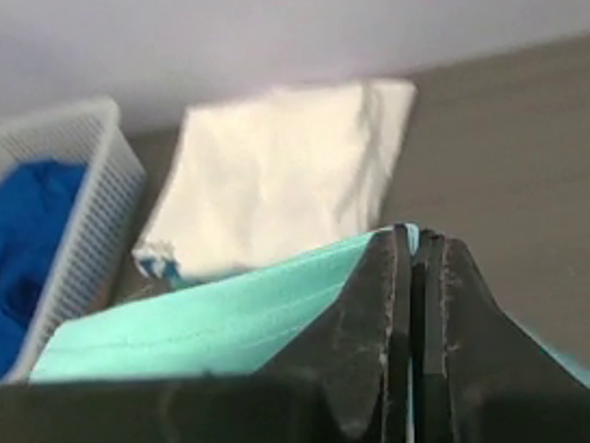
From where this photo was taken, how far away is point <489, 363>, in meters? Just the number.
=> 0.083
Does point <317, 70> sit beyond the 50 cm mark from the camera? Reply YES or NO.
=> YES
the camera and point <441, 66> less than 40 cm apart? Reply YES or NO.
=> NO
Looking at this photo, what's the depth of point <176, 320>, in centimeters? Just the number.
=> 18.5
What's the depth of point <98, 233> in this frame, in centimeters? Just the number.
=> 95.2
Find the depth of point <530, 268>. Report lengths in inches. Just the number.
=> 28.6
